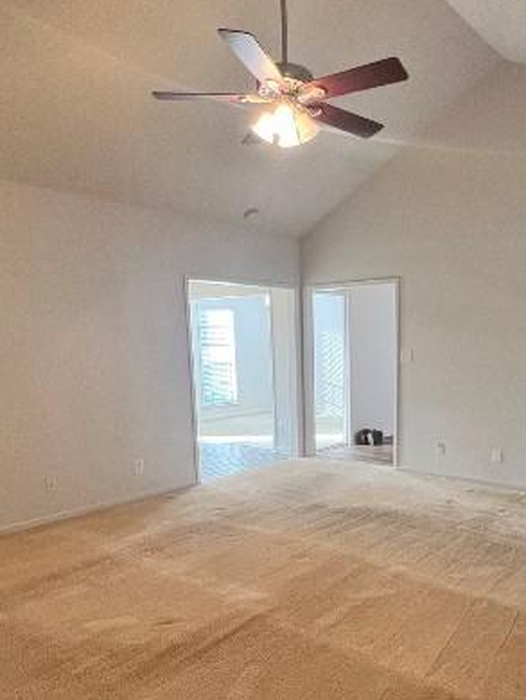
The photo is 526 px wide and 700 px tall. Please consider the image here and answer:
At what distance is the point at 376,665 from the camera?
210cm

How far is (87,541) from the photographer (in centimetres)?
391

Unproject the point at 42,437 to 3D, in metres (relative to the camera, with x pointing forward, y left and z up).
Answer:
(4.46, 1.65, -0.72)

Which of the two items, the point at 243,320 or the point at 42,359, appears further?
the point at 243,320

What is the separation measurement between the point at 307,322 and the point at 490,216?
2352mm

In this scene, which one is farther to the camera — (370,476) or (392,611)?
(370,476)

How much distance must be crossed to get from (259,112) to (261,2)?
3.39 ft

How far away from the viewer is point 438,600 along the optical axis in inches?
103

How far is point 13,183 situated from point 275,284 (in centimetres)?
261

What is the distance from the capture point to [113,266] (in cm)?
496

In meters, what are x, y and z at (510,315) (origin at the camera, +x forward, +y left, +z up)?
(4.70, -2.19, 0.28)

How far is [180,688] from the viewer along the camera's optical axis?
2066mm

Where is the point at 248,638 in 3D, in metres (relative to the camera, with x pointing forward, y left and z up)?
(2.40, 0.07, -1.34)

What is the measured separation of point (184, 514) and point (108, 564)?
1032 millimetres

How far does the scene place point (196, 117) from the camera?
4.29 m

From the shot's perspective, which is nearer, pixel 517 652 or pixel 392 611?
pixel 517 652

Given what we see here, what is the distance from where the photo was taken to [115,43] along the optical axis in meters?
3.54

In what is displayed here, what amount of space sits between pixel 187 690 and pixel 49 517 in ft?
8.93

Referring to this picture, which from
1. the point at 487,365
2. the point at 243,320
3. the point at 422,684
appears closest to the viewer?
the point at 422,684

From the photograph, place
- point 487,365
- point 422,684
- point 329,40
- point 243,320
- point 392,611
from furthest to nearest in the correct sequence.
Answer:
1. point 243,320
2. point 487,365
3. point 329,40
4. point 392,611
5. point 422,684

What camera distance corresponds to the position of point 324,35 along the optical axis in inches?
149

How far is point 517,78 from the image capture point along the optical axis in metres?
4.69

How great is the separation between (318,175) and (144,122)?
1.78 metres
